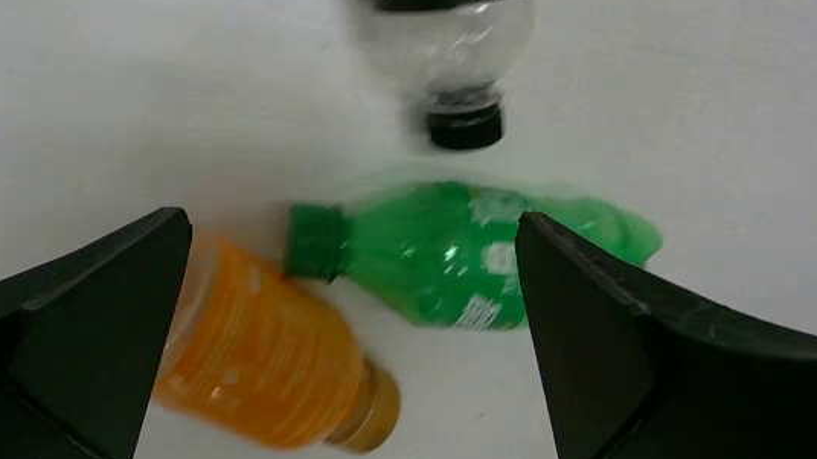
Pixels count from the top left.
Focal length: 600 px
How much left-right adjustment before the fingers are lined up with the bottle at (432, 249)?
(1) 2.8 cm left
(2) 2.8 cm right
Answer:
2
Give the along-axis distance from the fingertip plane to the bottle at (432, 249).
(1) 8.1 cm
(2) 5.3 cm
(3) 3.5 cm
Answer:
3
